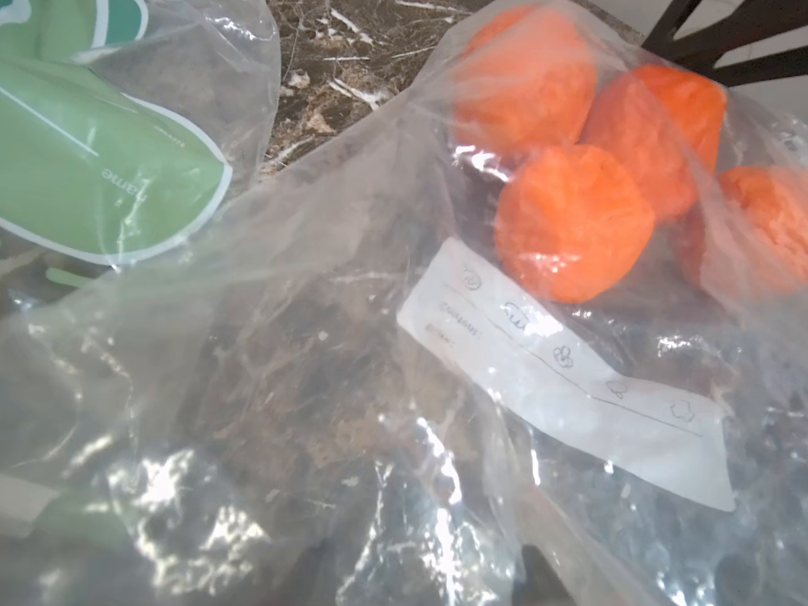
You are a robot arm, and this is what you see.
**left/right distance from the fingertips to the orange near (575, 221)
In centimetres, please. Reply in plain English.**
The lateral shift required before the jaws line up with the orange near (575, 221) is 6.8cm right.

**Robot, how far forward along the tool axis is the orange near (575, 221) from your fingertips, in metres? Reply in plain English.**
Looking down the gripper's axis, the fingertips are behind the orange near (575, 221) by 0.121m.

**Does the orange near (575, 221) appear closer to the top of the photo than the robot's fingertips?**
Yes.

